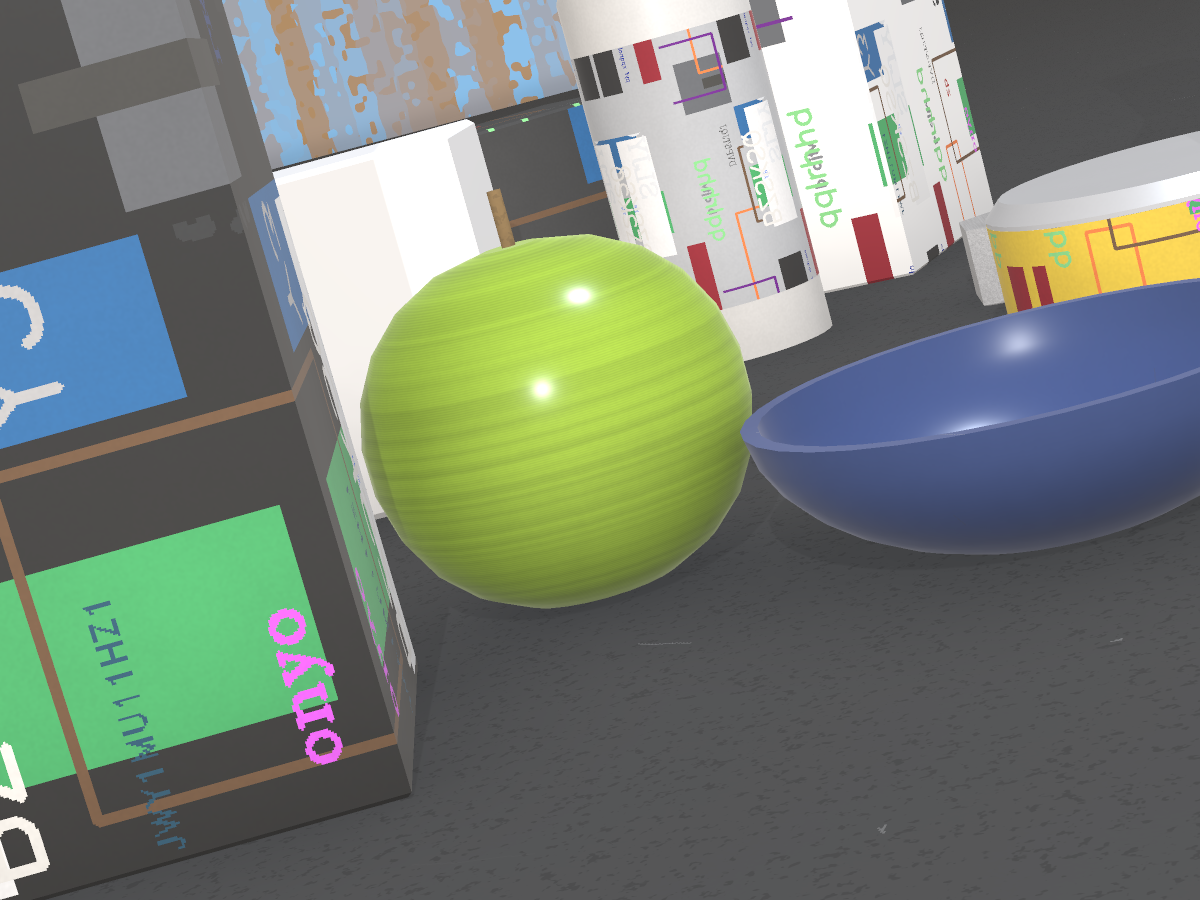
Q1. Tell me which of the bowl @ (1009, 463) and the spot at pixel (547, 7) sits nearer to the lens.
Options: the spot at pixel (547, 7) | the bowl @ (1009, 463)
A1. the bowl @ (1009, 463)

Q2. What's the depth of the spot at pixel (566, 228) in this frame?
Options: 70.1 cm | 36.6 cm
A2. 70.1 cm

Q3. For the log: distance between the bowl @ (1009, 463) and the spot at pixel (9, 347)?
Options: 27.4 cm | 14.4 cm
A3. 14.4 cm

